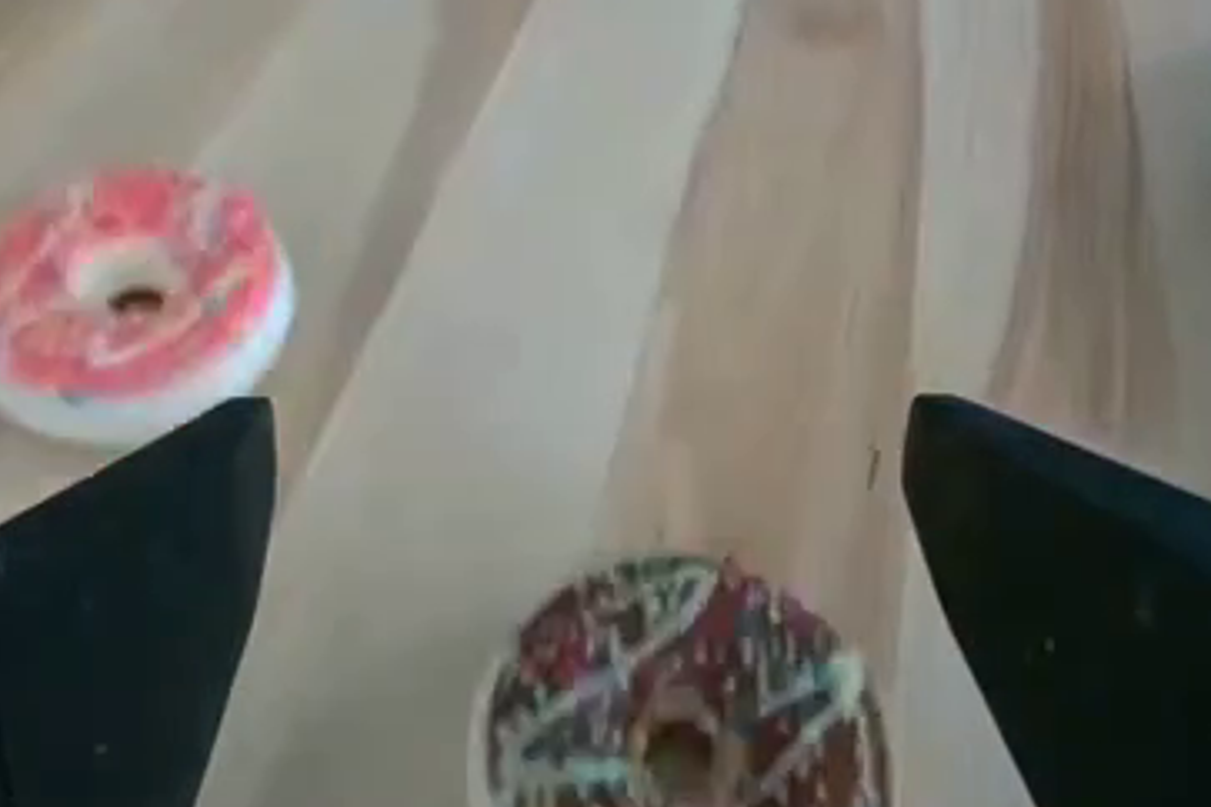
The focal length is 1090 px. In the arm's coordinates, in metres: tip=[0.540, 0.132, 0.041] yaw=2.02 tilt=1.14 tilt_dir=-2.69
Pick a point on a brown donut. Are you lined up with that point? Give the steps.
Brown donut: pixel (678, 728)
Spot straight below the gripper: (604, 600)
Offset right in the picture ≈ 0.007 m
Offset up in the picture ≈ -0.015 m
Picture right, in the arm's axes = (cos(yaw), sin(yaw)) = (cos(2.02), sin(2.02)) = (-0.434, 0.901)
Picture up, in the arm's axes = (-sin(yaw), cos(yaw)) = (-0.901, -0.434)
Move = offset right × picture right + offset up × picture up = 0.007 × (-0.434, 0.901) + (-0.015) × (-0.901, -0.434) = (0.010, 0.013) m
Target = tip + move = (0.540, 0.132) + (0.010, 0.013) = (0.550, 0.145) m
Distance to move = √(0.010² + 0.013²) = 0.016 m
Lined up (within 0.02 m)? 0.016 < 0.02, so yes
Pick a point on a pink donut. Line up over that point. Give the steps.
Pink donut: pixel (131, 298)
Spot straight below the gripper: (604, 600)
Offset right in the picture ≈ -0.068 m
Offset up in the picture ≈ 0.050 m
Picture right, in the arm's axes = (cos(yaw), sin(yaw)) = (cos(2.02), sin(2.02)) = (-0.434, 0.901)
Picture up, in the arm's axes = (-sin(yaw), cos(yaw)) = (-0.901, -0.434)
Move = offset right × picture right + offset up × picture up = -0.068 × (-0.434, 0.901) + 0.050 × (-0.901, -0.434) = (-0.016, -0.083) m
Target = tip + move = (0.540, 0.132) + (-0.016, -0.083) = (0.524, 0.049) m
Distance to move = √((-0.016)² + (-0.083)²) = 0.085 m
Lined up already (within 0.02 m)? 0.085 ≥ 0.02, so no
